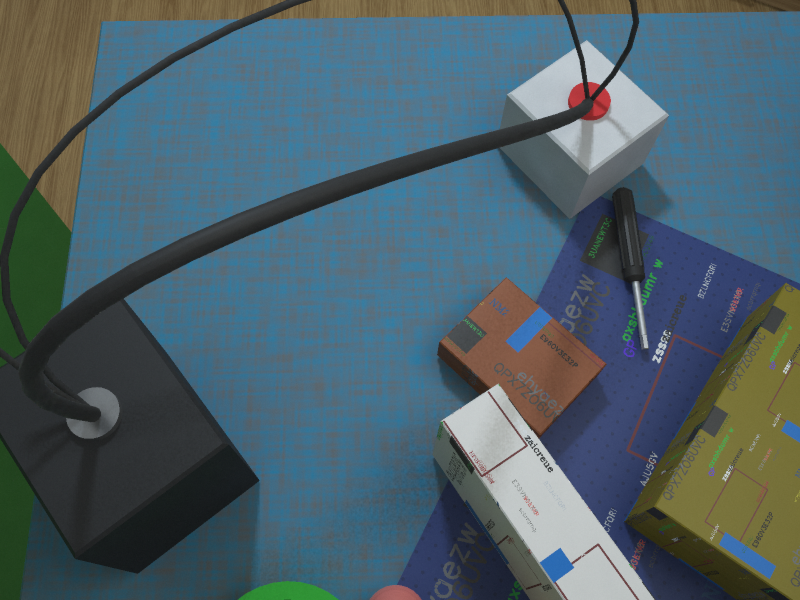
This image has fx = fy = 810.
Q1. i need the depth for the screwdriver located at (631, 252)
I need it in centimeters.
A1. About 57.3cm

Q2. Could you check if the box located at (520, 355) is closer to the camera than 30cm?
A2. No

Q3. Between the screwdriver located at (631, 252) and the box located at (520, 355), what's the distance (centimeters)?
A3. About 11.8cm

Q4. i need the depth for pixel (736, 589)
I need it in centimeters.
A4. About 48.3cm

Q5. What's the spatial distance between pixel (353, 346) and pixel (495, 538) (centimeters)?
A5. About 16.1cm

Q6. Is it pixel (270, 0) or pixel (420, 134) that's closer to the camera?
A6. Pixel (420, 134)

